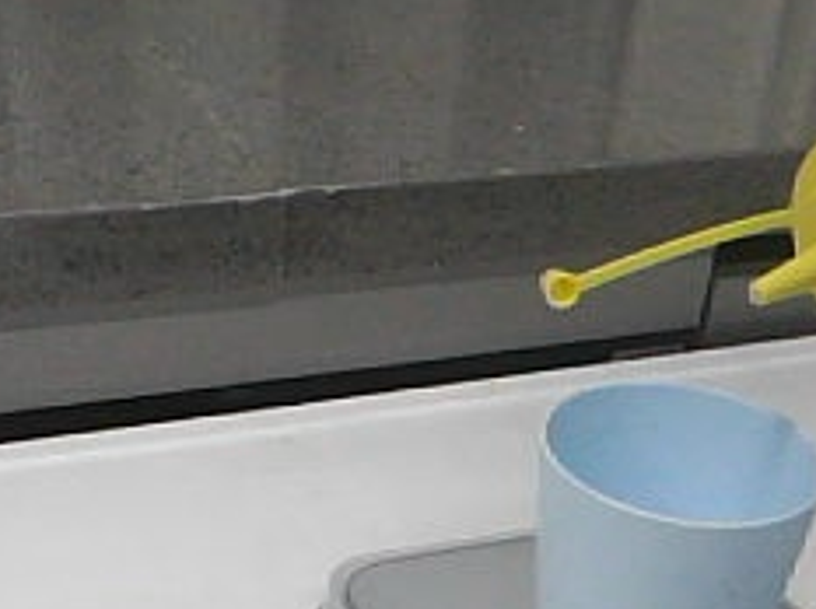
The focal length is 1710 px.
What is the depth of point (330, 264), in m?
0.666
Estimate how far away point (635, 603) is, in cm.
44.6
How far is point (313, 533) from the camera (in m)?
0.624
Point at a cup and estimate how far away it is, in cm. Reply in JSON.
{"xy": [677, 488], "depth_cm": 49.3}
